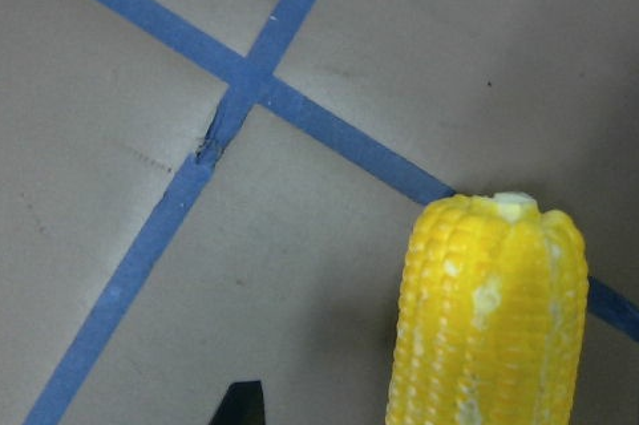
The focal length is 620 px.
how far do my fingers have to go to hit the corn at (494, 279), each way Right 1.1 cm; up 3.1 cm; back 0.3 cm.
